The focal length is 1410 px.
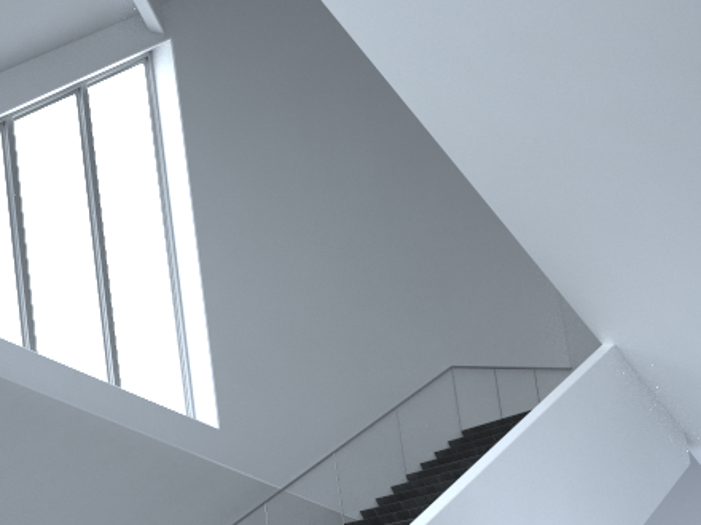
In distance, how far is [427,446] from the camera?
22879 millimetres

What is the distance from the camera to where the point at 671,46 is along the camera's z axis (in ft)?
37.3

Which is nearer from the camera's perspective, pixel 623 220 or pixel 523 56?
pixel 523 56

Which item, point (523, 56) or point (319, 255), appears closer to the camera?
point (523, 56)

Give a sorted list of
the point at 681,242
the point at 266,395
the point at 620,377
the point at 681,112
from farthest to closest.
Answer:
the point at 266,395 > the point at 620,377 > the point at 681,242 > the point at 681,112

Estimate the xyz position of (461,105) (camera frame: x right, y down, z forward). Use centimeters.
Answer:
(111, -156, 1423)

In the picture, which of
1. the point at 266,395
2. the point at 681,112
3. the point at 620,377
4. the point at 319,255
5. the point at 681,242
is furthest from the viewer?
the point at 319,255

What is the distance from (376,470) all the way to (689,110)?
11223 millimetres

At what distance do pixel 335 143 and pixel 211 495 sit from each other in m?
6.54

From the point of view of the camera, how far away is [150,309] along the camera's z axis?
67.1 feet

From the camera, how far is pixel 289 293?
70.9ft

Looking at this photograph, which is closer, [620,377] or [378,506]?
[620,377]

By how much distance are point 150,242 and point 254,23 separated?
164 inches

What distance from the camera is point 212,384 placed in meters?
20.1

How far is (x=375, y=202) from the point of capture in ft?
77.1

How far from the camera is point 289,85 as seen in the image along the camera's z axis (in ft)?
74.7

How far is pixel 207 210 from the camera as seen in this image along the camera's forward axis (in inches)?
822

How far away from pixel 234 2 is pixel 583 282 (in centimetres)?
886

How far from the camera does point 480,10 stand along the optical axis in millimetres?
12568

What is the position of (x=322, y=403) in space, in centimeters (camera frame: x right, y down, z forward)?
(-42, 215, 2148)

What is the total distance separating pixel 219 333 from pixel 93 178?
281 centimetres

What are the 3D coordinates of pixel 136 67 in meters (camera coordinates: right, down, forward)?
(-3.19, -2.89, 21.45)

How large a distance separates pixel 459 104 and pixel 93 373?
25.1 feet
